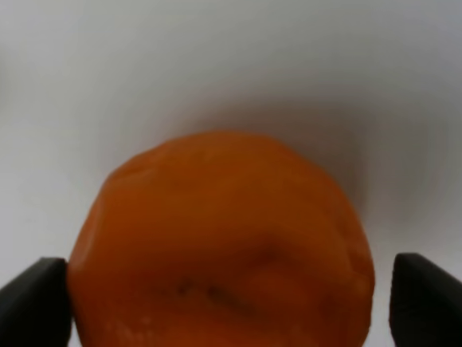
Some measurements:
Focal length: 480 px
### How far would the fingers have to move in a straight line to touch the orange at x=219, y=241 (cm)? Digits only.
3.6

